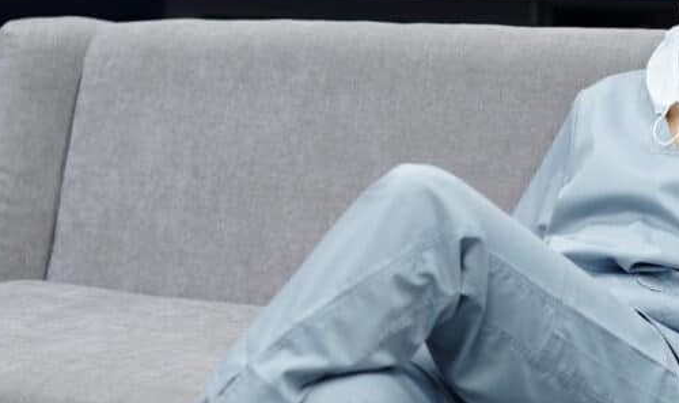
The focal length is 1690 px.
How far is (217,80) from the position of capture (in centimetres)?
257

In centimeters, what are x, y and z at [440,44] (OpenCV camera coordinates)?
(14, -22, 240)

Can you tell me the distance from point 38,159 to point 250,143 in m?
0.37

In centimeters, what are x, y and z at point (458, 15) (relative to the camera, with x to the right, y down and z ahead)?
(26, -41, 371)

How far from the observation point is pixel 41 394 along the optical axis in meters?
2.00

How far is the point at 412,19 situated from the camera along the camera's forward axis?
3791mm

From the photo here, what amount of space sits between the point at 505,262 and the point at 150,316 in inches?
31.0

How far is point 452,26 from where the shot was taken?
7.92 feet

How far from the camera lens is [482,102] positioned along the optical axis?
234 cm

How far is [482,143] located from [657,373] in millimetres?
634

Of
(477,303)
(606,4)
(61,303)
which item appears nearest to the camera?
(477,303)

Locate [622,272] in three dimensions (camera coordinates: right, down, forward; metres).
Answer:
(0.34, 0.08, 2.00)

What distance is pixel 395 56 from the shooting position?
95.7 inches

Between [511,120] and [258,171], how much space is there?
1.32ft

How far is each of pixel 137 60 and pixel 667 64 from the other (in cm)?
90

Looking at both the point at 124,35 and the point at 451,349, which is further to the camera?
the point at 124,35

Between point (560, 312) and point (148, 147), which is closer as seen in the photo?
point (560, 312)

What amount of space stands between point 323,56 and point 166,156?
293 mm

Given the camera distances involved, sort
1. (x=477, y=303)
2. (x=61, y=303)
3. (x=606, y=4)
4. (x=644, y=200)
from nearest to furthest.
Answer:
(x=477, y=303)
(x=644, y=200)
(x=61, y=303)
(x=606, y=4)

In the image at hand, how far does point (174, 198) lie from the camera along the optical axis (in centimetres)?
255

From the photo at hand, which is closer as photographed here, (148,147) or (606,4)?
(148,147)

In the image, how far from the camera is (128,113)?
8.61 feet

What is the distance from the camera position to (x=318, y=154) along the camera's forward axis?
2456mm
